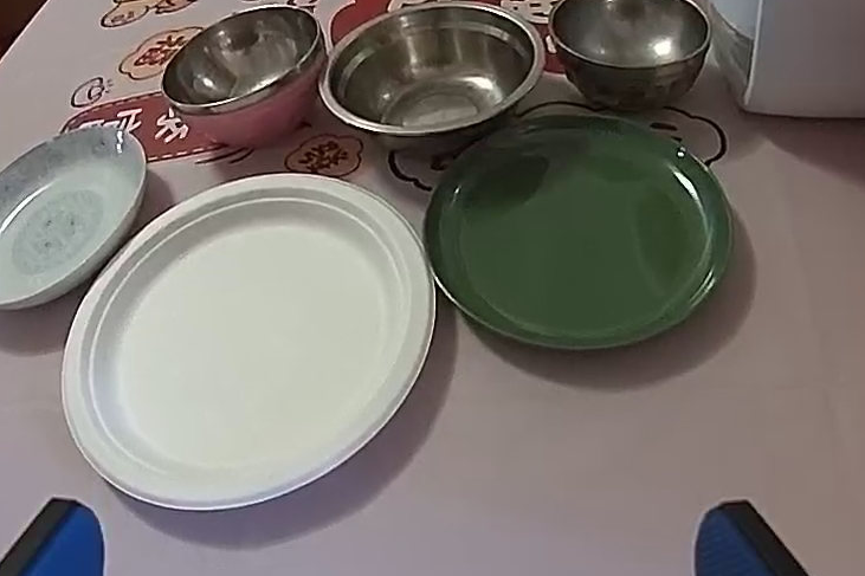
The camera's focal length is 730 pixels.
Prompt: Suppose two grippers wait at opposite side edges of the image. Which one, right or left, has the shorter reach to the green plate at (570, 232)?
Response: right

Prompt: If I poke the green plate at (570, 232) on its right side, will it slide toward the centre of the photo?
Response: yes

